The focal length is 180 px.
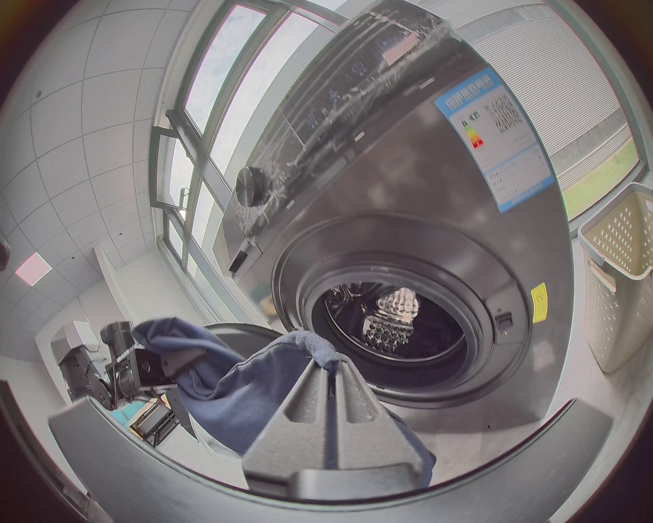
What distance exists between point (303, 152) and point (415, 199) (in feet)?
0.397

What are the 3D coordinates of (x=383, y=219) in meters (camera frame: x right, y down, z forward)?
(0.056, -0.042, 0.173)

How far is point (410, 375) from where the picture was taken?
0.341 meters

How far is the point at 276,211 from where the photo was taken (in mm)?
230

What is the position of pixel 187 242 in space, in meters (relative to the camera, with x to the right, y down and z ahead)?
(-2.151, -0.296, 2.297)

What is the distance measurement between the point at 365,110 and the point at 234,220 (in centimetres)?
27.5

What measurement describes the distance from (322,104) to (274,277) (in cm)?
27.9

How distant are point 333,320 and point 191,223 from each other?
2661mm

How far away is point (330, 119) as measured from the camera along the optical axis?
137 millimetres

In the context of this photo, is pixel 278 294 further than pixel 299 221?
Yes

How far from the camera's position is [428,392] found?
0.270 meters

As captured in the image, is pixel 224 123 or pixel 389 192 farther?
pixel 224 123

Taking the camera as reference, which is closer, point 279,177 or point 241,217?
point 279,177

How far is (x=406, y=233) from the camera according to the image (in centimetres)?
16.7

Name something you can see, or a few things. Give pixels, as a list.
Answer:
- basket [619, 272]

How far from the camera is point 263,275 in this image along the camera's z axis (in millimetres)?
338

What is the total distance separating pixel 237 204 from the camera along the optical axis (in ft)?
0.914

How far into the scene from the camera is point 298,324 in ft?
1.266
